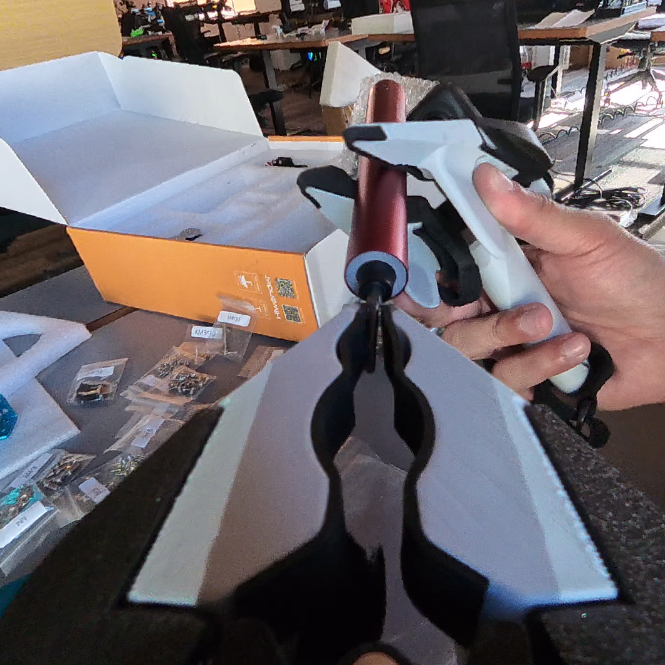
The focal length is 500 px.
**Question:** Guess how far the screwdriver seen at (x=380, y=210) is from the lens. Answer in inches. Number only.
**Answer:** 6.6

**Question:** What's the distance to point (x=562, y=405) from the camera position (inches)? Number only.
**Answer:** 9.2

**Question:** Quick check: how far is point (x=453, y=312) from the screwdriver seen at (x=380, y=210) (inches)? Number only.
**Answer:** 3.8

